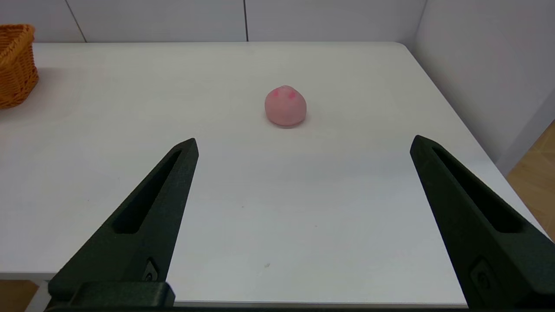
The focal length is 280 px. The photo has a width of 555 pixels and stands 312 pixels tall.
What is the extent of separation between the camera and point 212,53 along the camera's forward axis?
65.0cm

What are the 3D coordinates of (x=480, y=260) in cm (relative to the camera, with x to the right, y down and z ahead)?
(5.7, 2.9, 7.8)

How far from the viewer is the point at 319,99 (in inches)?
19.93

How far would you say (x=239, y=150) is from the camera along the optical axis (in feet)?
1.346

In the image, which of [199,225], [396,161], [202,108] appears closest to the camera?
[199,225]

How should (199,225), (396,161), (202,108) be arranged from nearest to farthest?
(199,225) → (396,161) → (202,108)

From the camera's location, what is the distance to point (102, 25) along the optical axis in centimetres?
68.7

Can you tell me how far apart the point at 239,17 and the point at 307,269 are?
60.0cm

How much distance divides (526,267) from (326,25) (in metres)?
0.697

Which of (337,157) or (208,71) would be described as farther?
(208,71)

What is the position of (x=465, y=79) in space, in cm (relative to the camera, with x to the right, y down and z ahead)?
(33.1, -13.5, 49.0)

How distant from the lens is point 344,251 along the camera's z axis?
0.290 metres

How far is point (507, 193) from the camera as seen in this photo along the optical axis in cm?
34.2

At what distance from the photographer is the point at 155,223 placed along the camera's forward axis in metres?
0.080

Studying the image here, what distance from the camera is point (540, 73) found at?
34.6cm

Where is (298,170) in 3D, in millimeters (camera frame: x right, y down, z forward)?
(28, 19, 379)

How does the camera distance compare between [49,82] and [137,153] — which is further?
[49,82]

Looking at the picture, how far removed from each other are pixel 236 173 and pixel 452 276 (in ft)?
0.874

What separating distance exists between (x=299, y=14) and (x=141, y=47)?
1.294ft

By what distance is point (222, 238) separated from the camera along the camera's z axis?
0.996 ft

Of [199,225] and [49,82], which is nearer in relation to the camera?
[199,225]

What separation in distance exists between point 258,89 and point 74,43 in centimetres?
54.8

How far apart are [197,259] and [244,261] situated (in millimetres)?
49
